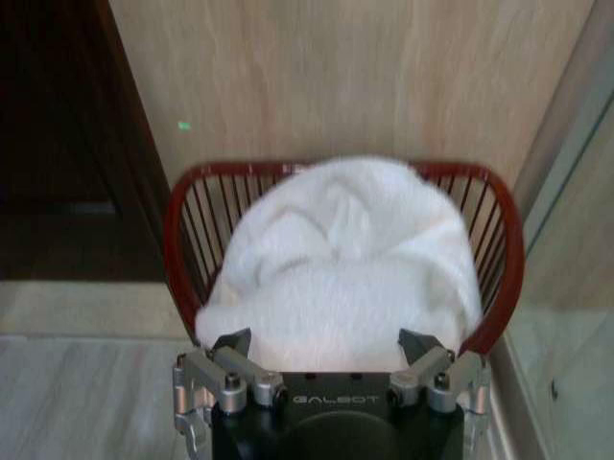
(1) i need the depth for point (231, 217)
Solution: 45.7 cm
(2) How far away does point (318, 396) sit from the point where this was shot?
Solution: 13.1 cm
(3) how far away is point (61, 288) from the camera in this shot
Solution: 79.4 cm
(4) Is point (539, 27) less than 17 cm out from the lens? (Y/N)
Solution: N
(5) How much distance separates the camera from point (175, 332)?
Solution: 73.0 cm
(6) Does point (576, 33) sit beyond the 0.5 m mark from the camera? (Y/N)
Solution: N
